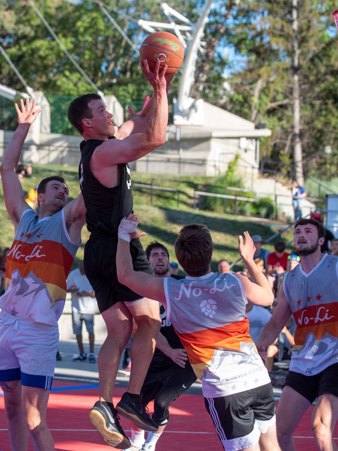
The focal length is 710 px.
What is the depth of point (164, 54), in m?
4.71
